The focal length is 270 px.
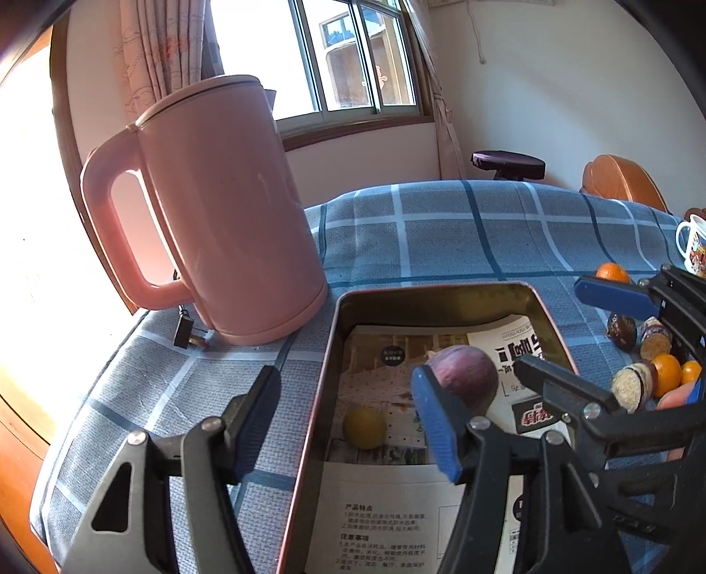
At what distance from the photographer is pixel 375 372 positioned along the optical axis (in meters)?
0.19

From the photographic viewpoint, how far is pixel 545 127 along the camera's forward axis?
4.727 feet

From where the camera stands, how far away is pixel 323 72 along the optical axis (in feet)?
3.50

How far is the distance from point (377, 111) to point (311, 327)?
5.757 ft

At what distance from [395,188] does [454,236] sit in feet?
0.36

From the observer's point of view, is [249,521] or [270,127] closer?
[249,521]

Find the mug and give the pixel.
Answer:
(690,241)

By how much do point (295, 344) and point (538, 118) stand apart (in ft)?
8.55

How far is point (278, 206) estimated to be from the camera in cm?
21.2

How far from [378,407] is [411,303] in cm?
8.0

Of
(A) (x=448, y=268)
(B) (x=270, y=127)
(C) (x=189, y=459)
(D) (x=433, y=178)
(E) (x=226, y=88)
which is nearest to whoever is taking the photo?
(C) (x=189, y=459)

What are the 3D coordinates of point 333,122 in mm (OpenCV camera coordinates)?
(-60, -948, 1197)

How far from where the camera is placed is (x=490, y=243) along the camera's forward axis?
0.30 m

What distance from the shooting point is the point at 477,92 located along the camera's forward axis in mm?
1618

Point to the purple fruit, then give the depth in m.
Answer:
(467,375), 0.127 m

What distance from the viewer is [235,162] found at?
0.17 metres

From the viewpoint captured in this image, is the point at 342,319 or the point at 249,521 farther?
the point at 342,319

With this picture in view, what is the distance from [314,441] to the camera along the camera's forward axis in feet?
0.40

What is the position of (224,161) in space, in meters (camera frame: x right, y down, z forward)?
(-0.088, -0.103, 0.163)
